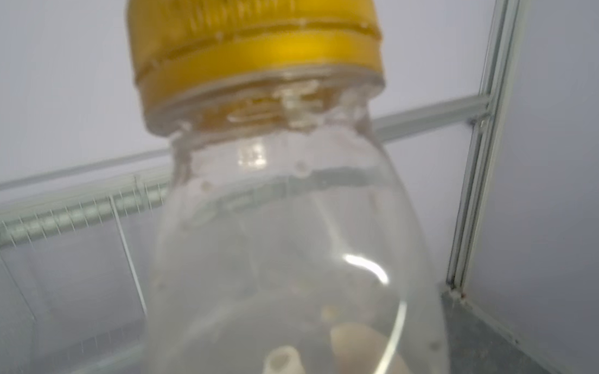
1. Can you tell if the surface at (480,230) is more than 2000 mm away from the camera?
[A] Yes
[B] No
B
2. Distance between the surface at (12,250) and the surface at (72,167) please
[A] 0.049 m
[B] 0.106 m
B
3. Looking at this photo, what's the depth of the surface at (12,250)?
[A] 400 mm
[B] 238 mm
A
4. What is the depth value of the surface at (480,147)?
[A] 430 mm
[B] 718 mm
B
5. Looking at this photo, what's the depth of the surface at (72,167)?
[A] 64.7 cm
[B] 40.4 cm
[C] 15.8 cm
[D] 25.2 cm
B
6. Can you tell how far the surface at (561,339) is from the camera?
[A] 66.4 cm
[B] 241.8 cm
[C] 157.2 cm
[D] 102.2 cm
A
